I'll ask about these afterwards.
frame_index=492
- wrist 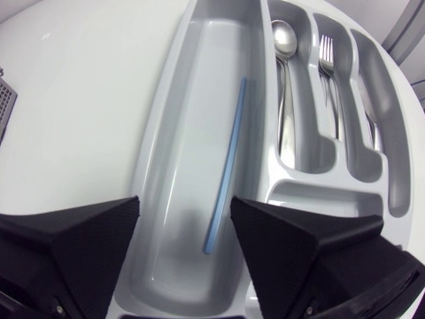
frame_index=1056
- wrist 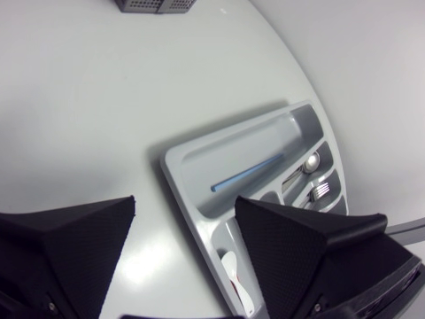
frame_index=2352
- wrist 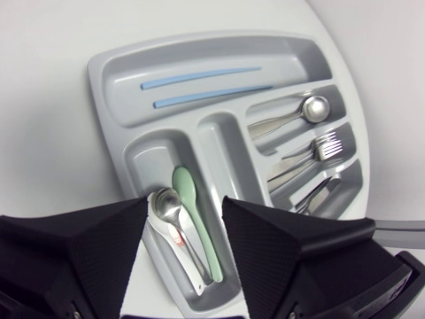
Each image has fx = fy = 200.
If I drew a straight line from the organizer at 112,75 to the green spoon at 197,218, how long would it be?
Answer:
Estimated: 168 mm.
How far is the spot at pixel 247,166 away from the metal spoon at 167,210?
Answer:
Somewhere around 88 mm.
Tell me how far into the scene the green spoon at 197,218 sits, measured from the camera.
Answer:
The camera is 196 mm from the green spoon at 197,218.
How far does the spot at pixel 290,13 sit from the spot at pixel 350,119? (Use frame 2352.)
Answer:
I'd say 290 mm.
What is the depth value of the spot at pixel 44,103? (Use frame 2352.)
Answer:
About 146 mm from the camera.
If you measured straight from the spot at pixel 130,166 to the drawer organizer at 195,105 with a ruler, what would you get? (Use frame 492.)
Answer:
~87 mm
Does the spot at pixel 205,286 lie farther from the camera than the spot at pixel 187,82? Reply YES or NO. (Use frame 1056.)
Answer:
NO
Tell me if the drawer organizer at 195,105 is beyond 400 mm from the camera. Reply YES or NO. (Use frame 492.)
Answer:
NO
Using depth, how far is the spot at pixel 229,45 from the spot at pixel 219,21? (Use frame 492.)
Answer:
Roughly 50 mm.
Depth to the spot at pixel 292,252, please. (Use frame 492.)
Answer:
About 61 mm.
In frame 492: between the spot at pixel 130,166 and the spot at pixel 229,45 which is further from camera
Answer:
The spot at pixel 229,45 is the more distant one.
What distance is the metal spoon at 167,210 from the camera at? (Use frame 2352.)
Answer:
Somewhere near 186 mm.
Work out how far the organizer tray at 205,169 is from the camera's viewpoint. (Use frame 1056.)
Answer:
That's 246 mm.
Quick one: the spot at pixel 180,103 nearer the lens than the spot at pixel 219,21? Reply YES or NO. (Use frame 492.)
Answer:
YES
